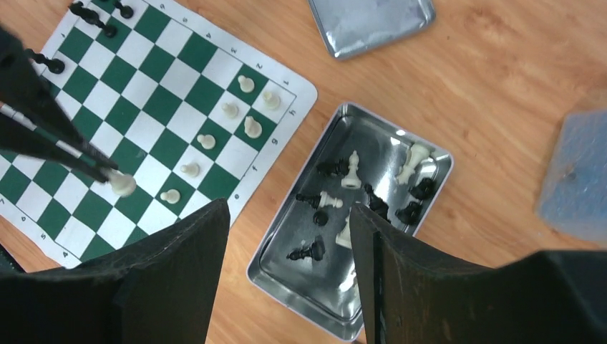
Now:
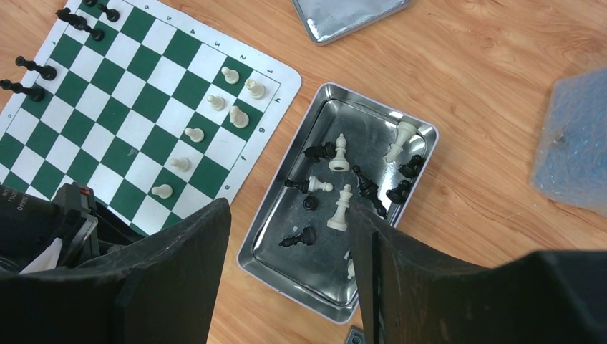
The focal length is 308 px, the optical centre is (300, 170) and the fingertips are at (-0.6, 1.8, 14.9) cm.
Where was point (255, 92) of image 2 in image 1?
[271, 103]
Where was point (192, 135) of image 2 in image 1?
[204, 141]
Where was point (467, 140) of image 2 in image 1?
[477, 166]
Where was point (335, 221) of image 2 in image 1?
[343, 238]
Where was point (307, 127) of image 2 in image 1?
[322, 143]
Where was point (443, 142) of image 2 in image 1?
[455, 167]
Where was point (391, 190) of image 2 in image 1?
[400, 211]
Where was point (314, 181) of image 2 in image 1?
[325, 197]
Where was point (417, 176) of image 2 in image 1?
[430, 200]
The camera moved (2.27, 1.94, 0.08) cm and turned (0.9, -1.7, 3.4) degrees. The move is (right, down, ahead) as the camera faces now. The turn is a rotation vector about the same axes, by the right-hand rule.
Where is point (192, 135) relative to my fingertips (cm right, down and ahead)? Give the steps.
Same point in image 1: (204, 141)
Lens distortion: small
Without the rotation = (204, 141) rotated by (-0.9, 1.7, -3.4) degrees = (213, 152)
Parallax in x = 213 - 192 = 21 px
Pixels from centre = 213 - 300 = -87 px
Depth = (focal length * move right - pixels from centre * move ahead) / parallax = (308 * 2.27 - (-87) * 0.08) / 21 = (699.16 - (-6.96)) / 21 = 706.12 / 21 = 33.6 cm
Right of the camera = (x - centre x) * depth / focal length = (192 - 300) * 33.6 / 308 = -11.8 cm
Down from the camera = (y - centre y) * depth / focal length = (135 - 170) * 33.6 / 308 = -3.8 cm
Offset = (right, down, depth) - fingertips = (-11.8, -3.8, 33.6) - (-0.6, 1.8, 14.9) = (-11.2, -5.6, 18.7) cm
Would closing now pinch that exact spot? no
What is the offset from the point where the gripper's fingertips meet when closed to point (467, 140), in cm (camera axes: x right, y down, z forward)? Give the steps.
Same point in image 1: (477, 166)
Lens distortion: small
Without the rotation = (477, 166) rotated by (-0.9, 1.7, -3.4) degrees = (489, 160)
Parallax in x = 489 - 467 = 22 px
Pixels from centre = 489 - 300 = 189 px
Depth = (focal length * move right - pixels from centre * move ahead) / parallax = (308 * 2.27 - 189 * 0.08) / 22 = (699.16 - 15.12) / 22 = 684.04 / 22 = 31.1 cm
Right of the camera ≈ 17.0 cm
Down from the camera ≈ -3.1 cm
Offset = (right, down, depth) - fingertips = (17.0, -3.1, 31.1) - (-0.6, 1.8, 14.9) = (17.6, -4.9, 16.2) cm
Would closing now pinch that exact spot? no
